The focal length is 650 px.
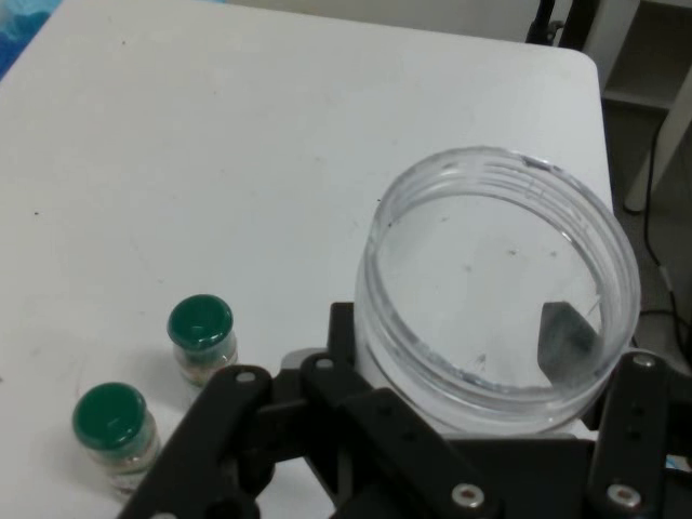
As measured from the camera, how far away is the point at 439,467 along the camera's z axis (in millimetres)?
101

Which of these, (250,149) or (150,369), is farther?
(250,149)

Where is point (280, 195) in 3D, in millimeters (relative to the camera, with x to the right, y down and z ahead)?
(-58, -55, 570)

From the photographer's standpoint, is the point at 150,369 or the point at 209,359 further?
the point at 150,369

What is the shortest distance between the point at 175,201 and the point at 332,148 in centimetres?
15.1

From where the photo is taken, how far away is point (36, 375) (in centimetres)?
46.0

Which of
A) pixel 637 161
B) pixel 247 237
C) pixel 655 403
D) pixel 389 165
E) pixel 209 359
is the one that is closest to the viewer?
pixel 655 403

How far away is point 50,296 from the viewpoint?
500mm

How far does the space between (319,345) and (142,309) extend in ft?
0.451

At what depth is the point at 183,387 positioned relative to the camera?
45.8 cm

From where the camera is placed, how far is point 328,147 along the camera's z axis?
1.993 feet

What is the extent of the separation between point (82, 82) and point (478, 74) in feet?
1.306

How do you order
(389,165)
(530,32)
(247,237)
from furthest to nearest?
(530,32) → (389,165) → (247,237)

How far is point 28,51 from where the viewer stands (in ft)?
2.232

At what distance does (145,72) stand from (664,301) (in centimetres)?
94.5

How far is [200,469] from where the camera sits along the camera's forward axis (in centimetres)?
11.0

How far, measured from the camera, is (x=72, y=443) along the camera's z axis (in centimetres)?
43.2

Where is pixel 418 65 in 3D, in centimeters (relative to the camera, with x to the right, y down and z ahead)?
(7.5, -20.2, 68.5)

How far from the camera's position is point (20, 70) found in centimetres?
66.1

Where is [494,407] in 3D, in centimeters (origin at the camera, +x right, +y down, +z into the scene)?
(3.3, 3.4, 14.8)

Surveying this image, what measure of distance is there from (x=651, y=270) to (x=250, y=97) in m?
0.868

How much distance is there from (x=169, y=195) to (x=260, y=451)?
1.503 ft
